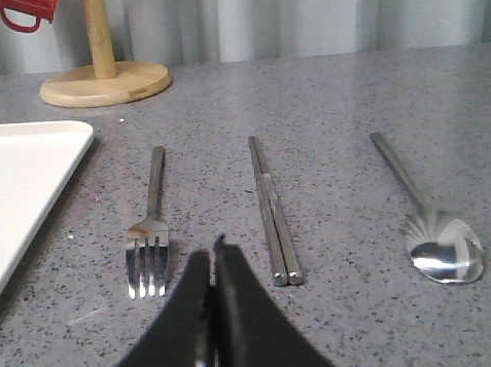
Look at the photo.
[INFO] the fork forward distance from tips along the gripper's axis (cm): 13
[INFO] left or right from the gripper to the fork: left
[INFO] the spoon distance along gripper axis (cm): 13
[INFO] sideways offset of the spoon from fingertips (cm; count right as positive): 12
